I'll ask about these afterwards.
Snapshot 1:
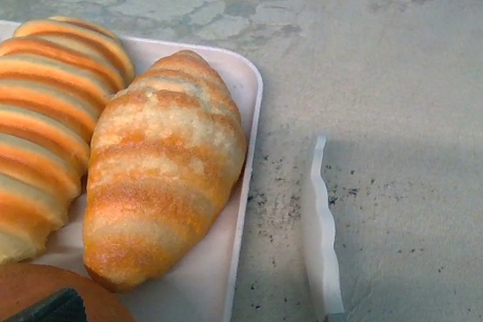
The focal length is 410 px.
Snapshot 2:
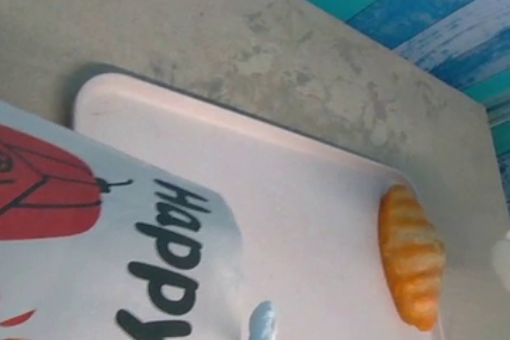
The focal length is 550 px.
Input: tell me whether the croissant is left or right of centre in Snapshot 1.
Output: left
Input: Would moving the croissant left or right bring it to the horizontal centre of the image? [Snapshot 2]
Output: left
